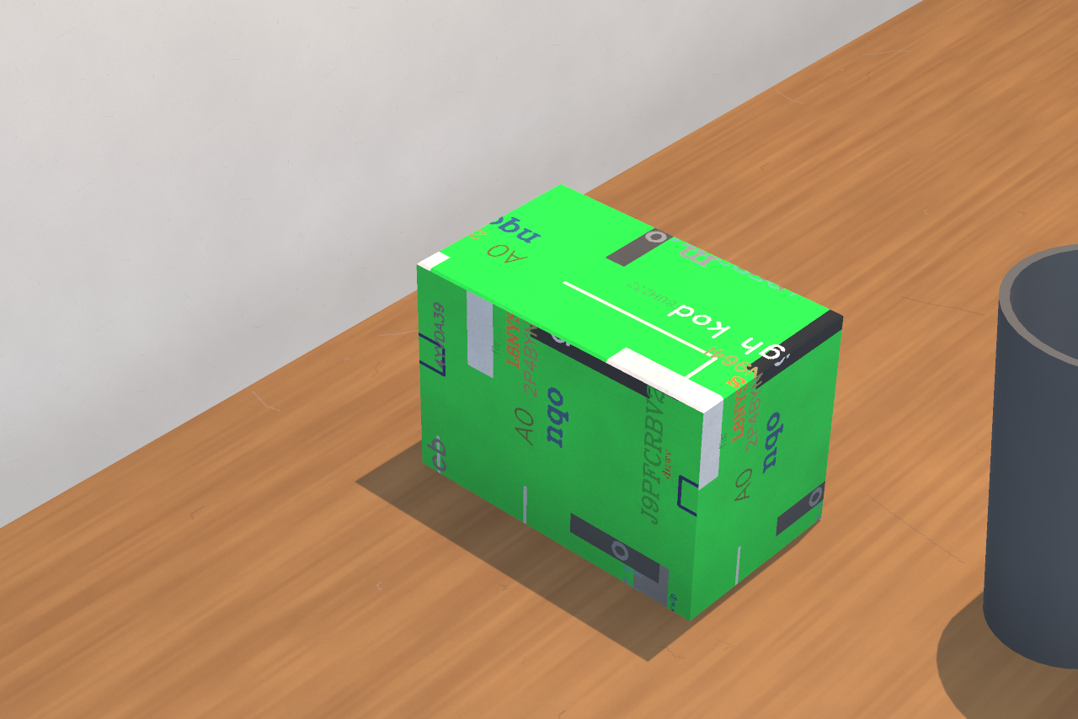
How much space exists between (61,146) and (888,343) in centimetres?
30.1

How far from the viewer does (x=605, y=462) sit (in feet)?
2.088

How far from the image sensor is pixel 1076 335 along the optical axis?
62.0 centimetres

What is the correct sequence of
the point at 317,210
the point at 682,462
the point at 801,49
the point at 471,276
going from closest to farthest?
the point at 682,462 → the point at 471,276 → the point at 317,210 → the point at 801,49

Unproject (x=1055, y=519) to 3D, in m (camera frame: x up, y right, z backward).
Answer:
(-0.045, 0.145, -0.593)

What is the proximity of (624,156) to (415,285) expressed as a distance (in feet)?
0.426

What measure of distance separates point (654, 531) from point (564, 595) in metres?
0.038

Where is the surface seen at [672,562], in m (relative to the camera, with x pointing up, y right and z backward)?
(-0.061, 0.040, -0.635)

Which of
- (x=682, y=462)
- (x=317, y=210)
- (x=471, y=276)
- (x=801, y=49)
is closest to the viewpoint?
(x=682, y=462)

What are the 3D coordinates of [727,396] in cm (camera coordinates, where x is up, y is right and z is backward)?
(-1.0, 5.4, -60.3)

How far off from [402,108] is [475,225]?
0.079 m

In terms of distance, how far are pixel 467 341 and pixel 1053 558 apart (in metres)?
0.189

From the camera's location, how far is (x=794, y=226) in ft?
2.728

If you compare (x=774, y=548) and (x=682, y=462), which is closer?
(x=682, y=462)

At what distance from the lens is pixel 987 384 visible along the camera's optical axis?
2.445 ft

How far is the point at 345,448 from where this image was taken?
2.336 ft

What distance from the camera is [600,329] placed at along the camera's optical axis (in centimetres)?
62.9

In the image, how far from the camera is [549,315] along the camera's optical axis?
63.5 cm

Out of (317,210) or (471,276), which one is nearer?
(471,276)

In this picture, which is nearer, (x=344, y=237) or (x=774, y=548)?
(x=774, y=548)

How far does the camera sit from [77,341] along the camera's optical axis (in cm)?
71.4

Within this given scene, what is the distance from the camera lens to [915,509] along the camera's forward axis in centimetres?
68.8

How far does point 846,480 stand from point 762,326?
0.092 m
